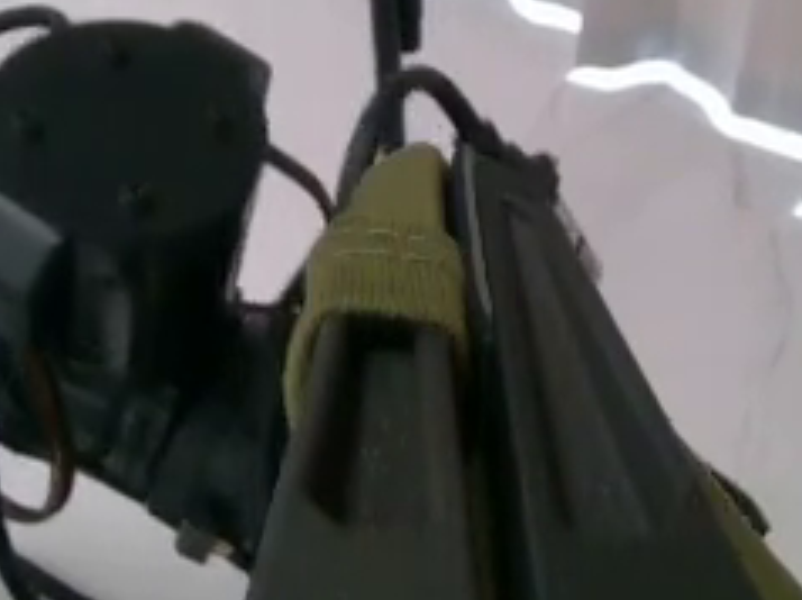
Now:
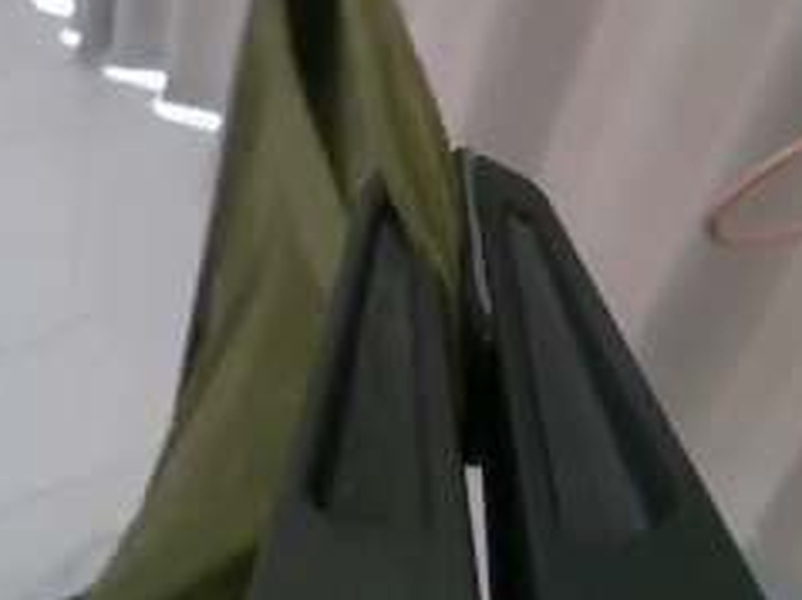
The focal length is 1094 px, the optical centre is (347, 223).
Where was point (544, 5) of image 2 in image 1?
out of view
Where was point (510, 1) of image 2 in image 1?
out of view
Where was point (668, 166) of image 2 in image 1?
out of view
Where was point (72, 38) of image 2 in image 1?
out of view
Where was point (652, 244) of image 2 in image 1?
out of view
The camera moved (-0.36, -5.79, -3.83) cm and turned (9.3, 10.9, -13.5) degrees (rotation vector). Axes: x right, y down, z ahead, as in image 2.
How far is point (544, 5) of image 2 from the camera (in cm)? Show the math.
Match in image 1: out of view, so can't triangulate
Depth ≈ 146.2 cm
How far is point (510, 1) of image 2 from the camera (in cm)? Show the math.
Match in image 1: out of view, so can't triangulate
Depth ≈ 148.2 cm
